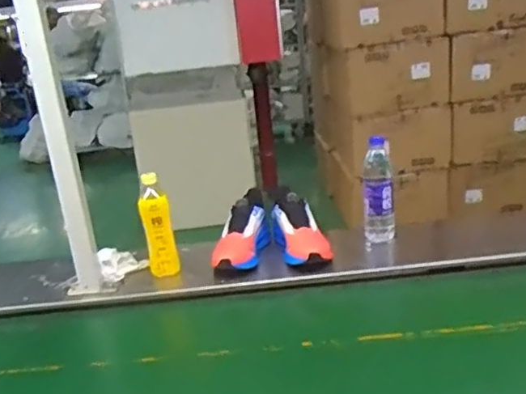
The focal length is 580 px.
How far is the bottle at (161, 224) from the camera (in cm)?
118.9
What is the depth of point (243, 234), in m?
1.194
